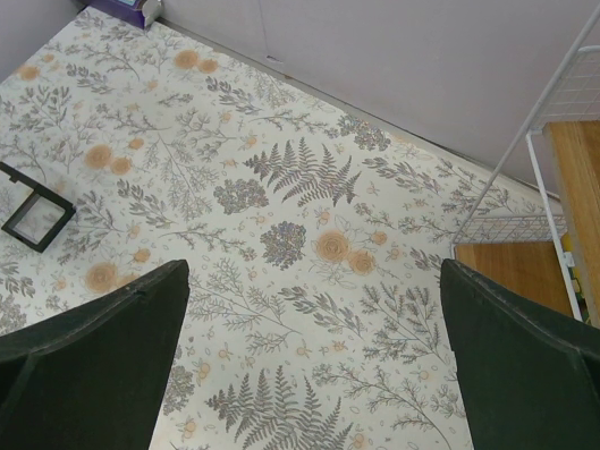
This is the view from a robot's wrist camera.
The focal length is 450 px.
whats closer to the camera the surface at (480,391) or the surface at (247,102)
The surface at (480,391) is nearer the lens.
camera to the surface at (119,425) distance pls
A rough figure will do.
Its depth is about 10cm.
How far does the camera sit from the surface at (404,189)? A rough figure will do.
I'd estimate 55cm.
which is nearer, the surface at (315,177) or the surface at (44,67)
the surface at (315,177)
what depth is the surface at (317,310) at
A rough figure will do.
Around 51cm.
